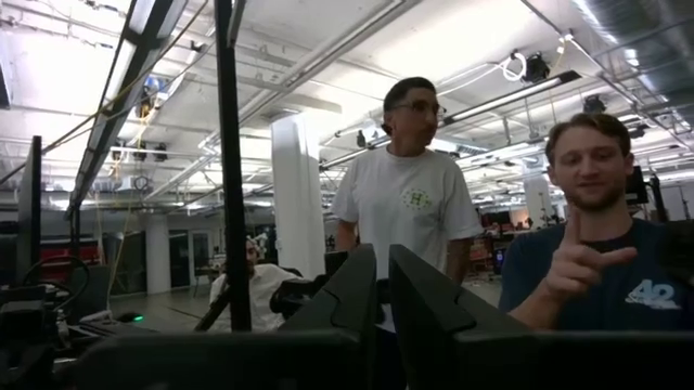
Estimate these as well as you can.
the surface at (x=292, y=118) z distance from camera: 364.1 cm
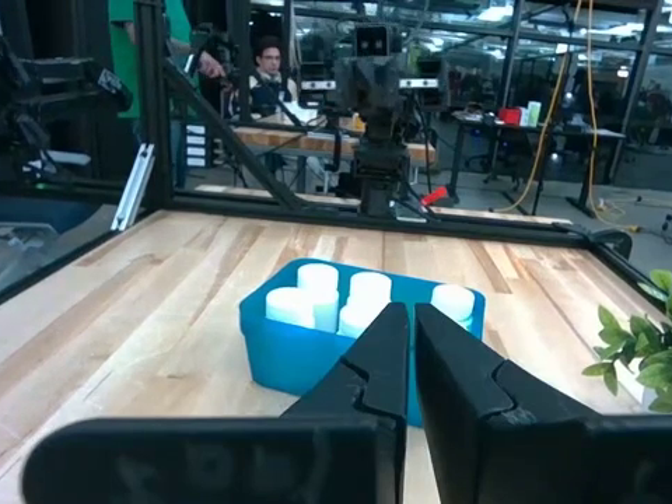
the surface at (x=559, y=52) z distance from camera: 377.3 cm
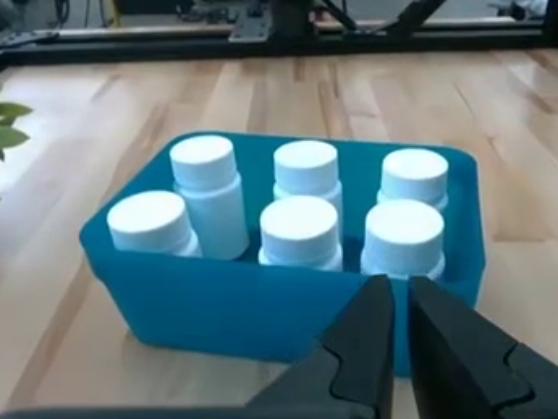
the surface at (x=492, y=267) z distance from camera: 25.8 cm
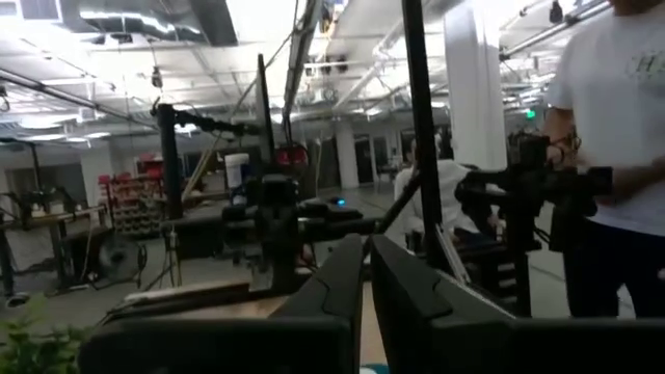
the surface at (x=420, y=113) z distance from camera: 73.9 cm
